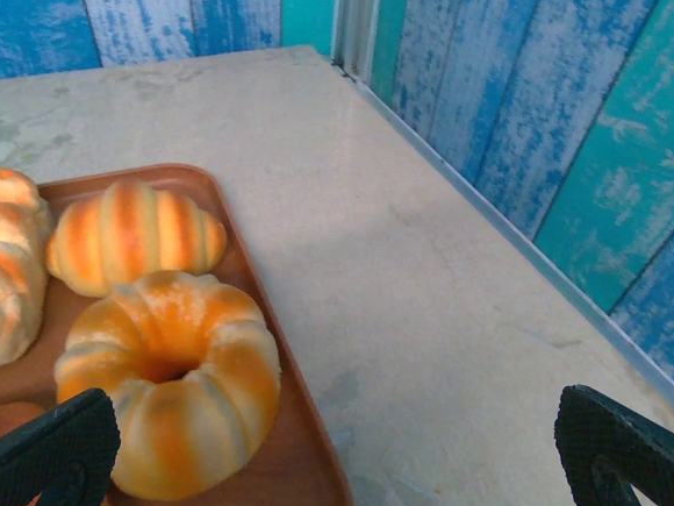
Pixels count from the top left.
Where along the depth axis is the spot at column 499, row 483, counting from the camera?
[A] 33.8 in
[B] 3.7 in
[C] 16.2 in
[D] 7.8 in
D
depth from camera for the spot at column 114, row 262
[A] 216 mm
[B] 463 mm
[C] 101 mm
A
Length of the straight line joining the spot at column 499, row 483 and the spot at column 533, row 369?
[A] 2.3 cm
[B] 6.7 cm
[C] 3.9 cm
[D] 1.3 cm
B
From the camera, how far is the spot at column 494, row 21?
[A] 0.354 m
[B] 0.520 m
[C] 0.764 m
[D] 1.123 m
A
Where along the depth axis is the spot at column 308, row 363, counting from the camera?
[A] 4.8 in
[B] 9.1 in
B
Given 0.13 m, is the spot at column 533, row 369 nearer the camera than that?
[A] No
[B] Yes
A
